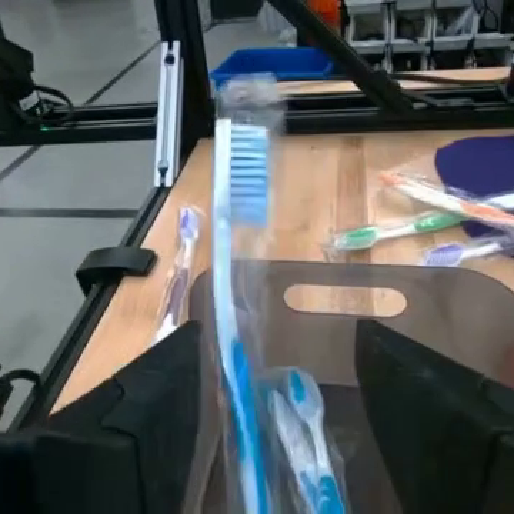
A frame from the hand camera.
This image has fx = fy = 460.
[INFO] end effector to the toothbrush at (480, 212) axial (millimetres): 238
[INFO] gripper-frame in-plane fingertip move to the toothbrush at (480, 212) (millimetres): right 174 / down 32
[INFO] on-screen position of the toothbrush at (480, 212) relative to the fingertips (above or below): above
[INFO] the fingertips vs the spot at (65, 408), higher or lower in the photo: higher
